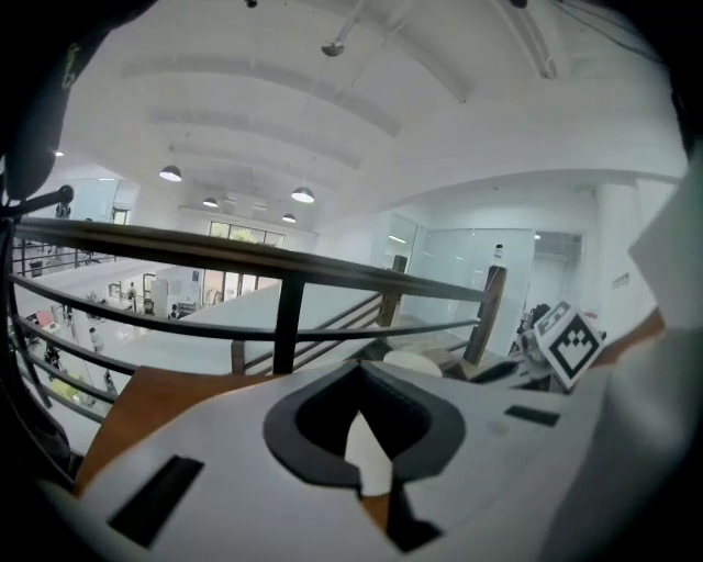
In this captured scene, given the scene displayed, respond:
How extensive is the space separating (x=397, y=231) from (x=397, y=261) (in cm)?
165.4

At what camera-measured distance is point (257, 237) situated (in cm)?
565.3

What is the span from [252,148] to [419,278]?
4.935 metres

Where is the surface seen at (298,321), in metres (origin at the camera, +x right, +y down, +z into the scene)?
(-0.158, 0.118, 0.456)

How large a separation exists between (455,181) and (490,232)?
195.5 centimetres

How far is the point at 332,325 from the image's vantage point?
2214 millimetres

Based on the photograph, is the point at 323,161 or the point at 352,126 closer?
the point at 352,126

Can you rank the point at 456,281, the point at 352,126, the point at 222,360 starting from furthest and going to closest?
the point at 456,281, the point at 352,126, the point at 222,360

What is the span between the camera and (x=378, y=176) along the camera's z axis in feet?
10.060

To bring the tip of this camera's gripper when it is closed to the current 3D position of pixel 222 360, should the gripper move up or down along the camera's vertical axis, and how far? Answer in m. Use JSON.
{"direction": "down", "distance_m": 0.878}

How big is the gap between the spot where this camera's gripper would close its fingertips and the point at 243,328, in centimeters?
42.9

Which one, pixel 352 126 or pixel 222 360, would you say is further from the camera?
pixel 352 126

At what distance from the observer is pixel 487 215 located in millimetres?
2784

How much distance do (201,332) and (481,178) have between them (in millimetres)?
2384

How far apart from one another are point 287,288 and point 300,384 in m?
0.382

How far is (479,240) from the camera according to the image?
9.768 ft

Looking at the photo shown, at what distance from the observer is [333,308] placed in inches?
87.46

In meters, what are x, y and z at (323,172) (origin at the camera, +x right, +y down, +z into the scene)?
(-0.828, -2.991, 4.107)

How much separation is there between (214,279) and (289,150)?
16.191 ft

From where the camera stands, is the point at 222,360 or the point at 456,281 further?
the point at 456,281

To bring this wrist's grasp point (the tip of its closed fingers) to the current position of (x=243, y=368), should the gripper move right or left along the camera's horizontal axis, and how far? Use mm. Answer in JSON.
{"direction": "left", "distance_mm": 1297}

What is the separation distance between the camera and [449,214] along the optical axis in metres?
3.589

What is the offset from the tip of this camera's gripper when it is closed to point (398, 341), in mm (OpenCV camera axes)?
(726, 960, 2468)

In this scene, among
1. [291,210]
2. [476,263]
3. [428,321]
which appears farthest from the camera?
[291,210]

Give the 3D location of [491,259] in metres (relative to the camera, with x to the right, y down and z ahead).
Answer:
(2.737, -0.411, 2.724)

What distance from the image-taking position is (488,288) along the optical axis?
1295 millimetres

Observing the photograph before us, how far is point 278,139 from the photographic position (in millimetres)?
2899
